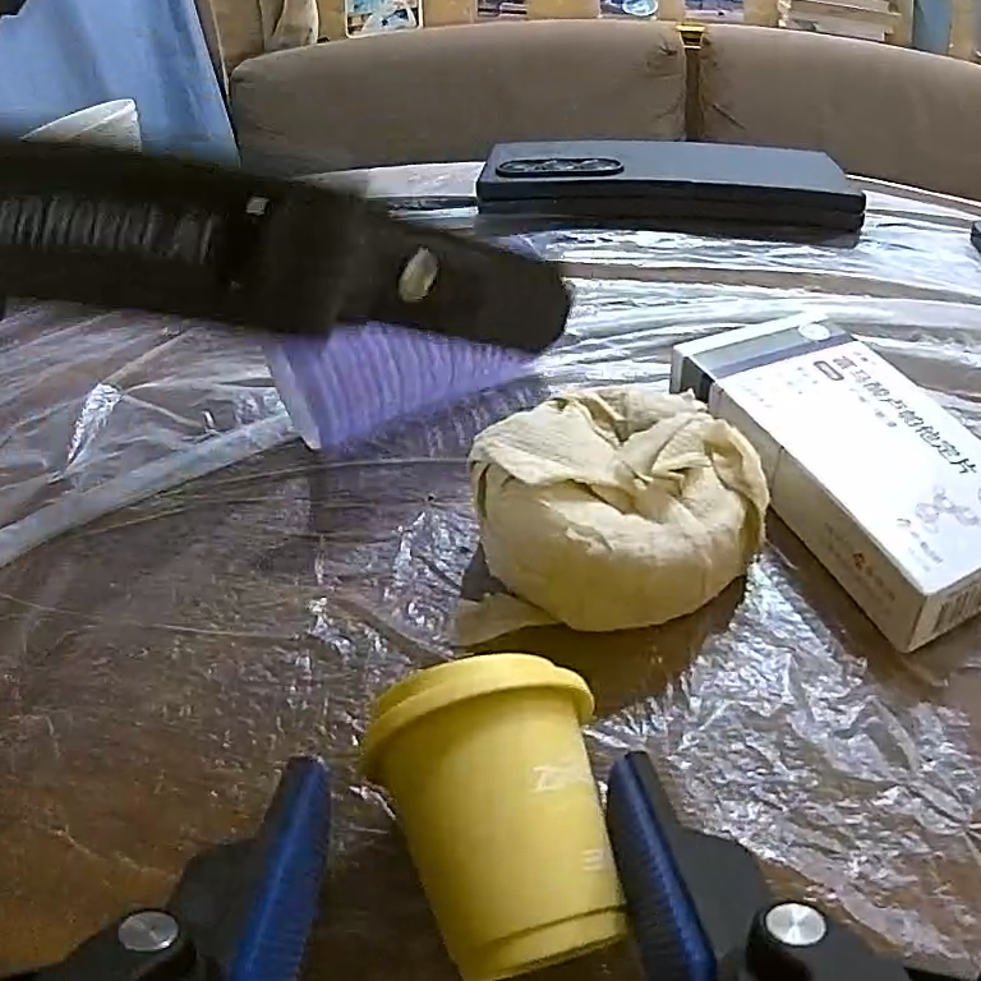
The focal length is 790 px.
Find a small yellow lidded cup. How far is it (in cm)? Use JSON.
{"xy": [498, 820], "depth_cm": 9.8}
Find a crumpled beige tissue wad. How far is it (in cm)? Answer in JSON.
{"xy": [613, 526], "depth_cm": 13.7}
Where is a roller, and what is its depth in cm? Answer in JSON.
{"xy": [371, 380], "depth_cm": 17.7}
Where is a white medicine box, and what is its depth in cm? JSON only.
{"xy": [882, 475], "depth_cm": 14.5}
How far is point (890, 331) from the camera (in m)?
0.21
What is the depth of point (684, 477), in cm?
14.4
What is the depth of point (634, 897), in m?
0.09
